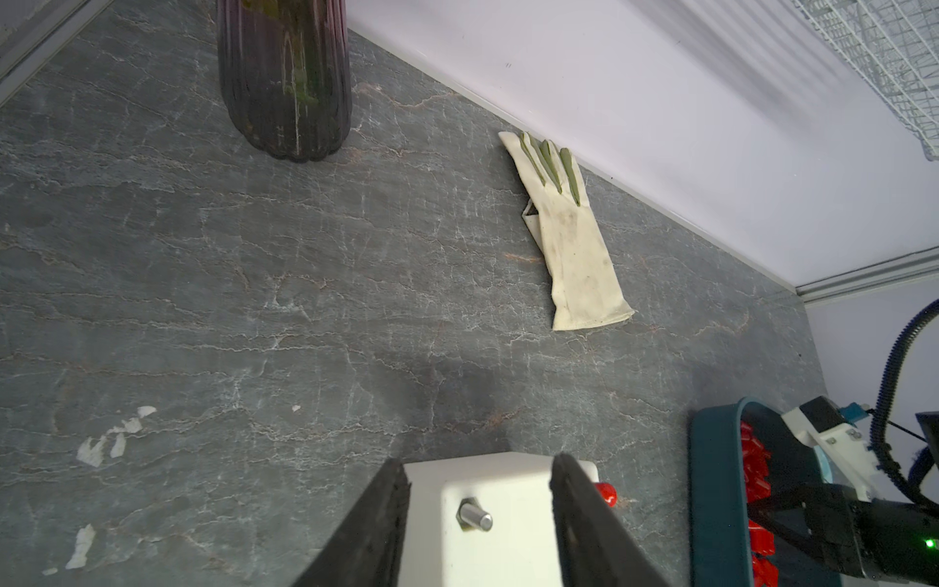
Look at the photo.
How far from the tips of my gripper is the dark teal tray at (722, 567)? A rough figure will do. 39 centimetres
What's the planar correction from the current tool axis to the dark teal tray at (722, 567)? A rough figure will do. 25 centimetres to the right / 29 centimetres down
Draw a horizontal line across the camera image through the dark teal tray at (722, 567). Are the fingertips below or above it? above
